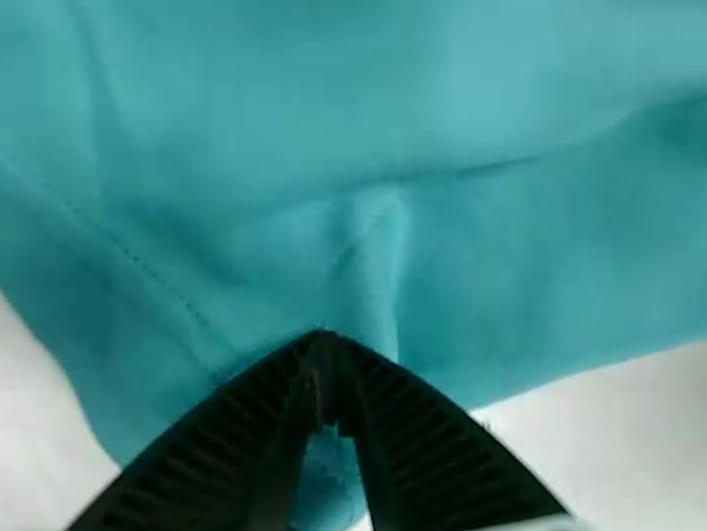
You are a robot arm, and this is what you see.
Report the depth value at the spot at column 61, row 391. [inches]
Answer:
The depth is 5.9 in.
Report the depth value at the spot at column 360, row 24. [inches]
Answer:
The depth is 4.5 in.
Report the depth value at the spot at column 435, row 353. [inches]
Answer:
The depth is 5.5 in.
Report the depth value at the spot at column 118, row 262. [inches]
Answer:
The depth is 5.1 in.
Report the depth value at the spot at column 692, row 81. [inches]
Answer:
The depth is 4.8 in.
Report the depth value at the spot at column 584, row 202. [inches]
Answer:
The depth is 5.2 in.
